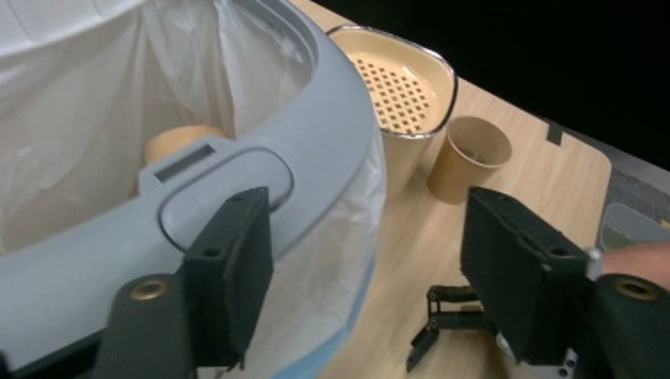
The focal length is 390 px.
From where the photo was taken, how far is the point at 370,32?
40.1cm

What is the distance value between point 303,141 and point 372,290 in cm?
26.9

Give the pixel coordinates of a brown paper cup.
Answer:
[178,143]

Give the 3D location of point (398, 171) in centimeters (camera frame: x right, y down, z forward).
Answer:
(6.2, -1.7, 37.7)

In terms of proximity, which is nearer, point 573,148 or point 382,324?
point 382,324

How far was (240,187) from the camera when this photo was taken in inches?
4.54

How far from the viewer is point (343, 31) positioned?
15.49 inches

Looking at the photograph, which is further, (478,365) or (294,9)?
(478,365)

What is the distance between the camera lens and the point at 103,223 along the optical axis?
0.322 ft

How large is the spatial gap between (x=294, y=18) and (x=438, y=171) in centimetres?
29.2

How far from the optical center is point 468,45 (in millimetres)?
1204

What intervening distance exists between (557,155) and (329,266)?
19.69 inches

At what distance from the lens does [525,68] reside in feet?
3.943

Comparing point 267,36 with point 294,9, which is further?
point 267,36

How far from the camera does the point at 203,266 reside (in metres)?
0.067

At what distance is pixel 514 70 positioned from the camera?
1.218m

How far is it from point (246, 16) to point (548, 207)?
42.4 centimetres

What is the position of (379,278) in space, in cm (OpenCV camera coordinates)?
(4.3, 8.7, 37.8)
